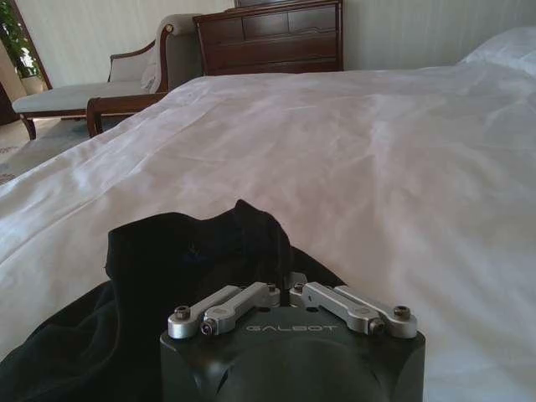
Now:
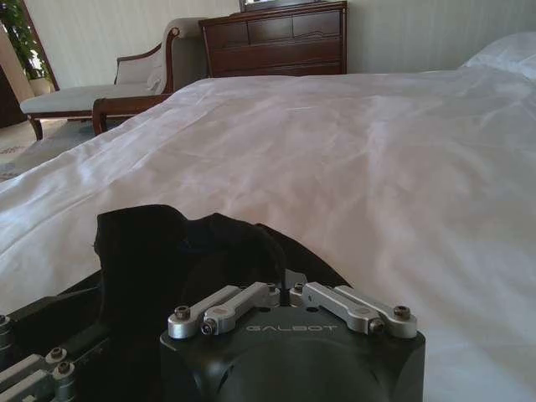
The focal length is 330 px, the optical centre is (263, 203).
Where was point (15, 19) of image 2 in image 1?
[5, 16]
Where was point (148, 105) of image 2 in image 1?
[144, 104]
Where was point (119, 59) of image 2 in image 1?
[112, 57]
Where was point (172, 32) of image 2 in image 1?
[165, 28]
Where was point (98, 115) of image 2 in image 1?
[92, 115]
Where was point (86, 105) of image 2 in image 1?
[80, 104]
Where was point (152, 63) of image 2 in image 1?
[146, 60]
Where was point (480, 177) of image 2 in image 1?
[489, 180]
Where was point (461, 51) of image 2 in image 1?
[457, 46]
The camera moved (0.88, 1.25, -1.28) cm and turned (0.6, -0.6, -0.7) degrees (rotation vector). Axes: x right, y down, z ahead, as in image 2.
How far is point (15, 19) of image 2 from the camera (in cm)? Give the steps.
Same point in image 1: (5, 16)
Lens distortion: small
With the camera's turn undone = (5, 16) rotated by (-0.6, 0.6, 0.7) degrees = (14, 19)
Disparity in x = 14 - 15 = -1 px, too small to triangulate
Depth ≈ 412.6 cm
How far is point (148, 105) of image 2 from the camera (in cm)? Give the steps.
Same point in image 1: (144, 104)
Lens distortion: small
With the camera's turn undone = (144, 104) rotated by (-0.6, 0.6, 0.7) degrees = (149, 107)
Disparity in y = 107 - 105 = 2 px, too small to triangulate
Depth ≈ 142.0 cm
